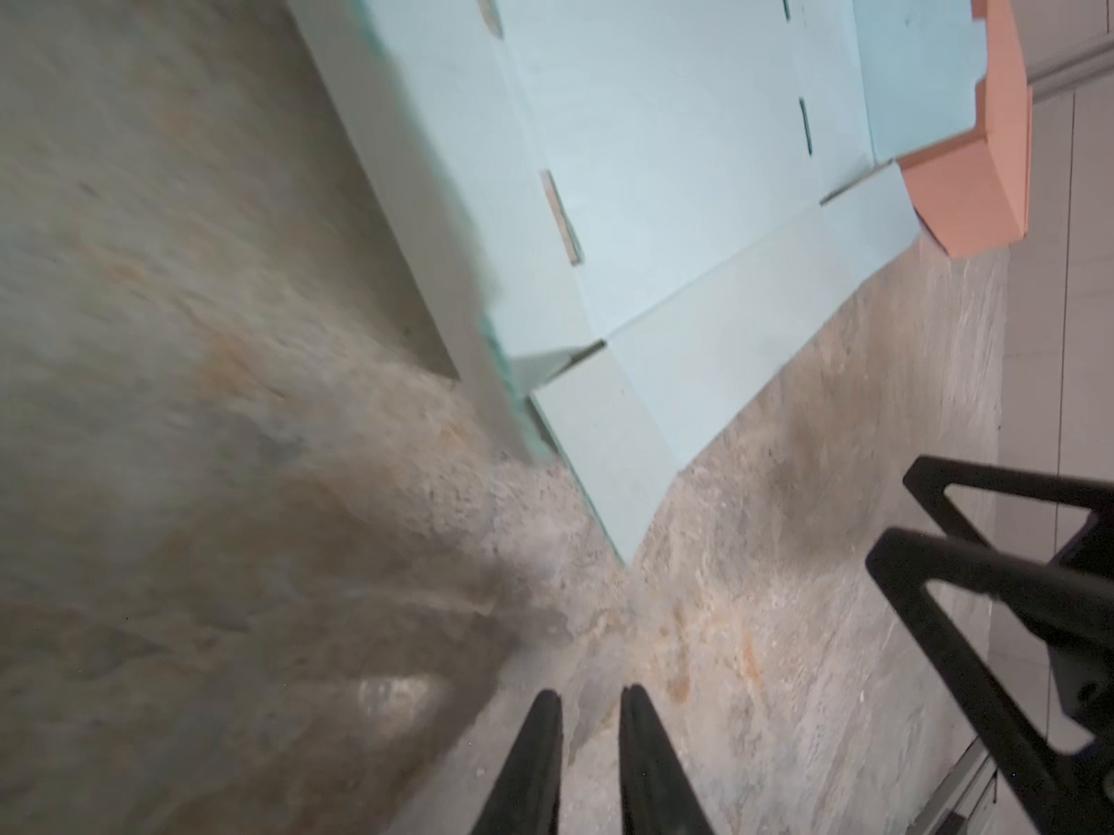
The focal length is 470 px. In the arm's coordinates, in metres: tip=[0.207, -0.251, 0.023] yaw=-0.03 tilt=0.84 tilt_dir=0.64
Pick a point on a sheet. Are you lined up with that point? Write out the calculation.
Sheet: pixel (667, 181)
Where the gripper would land if lowered vertically: (525, 677)
Gap right in the picture ≈ 0.036 m
Gap up in the picture ≈ 0.118 m
Picture right, in the arm's axes = (cos(yaw), sin(yaw)) = (cos(-0.03), sin(-0.03)) = (1.000, -0.030)
Picture up, in the arm's axes = (-sin(yaw), cos(yaw)) = (0.030, 1.000)
Move = gap right × picture right + gap up × picture up = 0.036 × (1.000, -0.030) + 0.118 × (0.030, 1.000) = (0.040, 0.117) m
Goal = tip + move = (0.207, -0.251) + (0.040, 0.117) = (0.247, -0.134) m
Distance to move = √(0.040² + 0.117²) = 0.124 m
Lined up (within 0.02 m)? 0.124 ≥ 0.02, so no
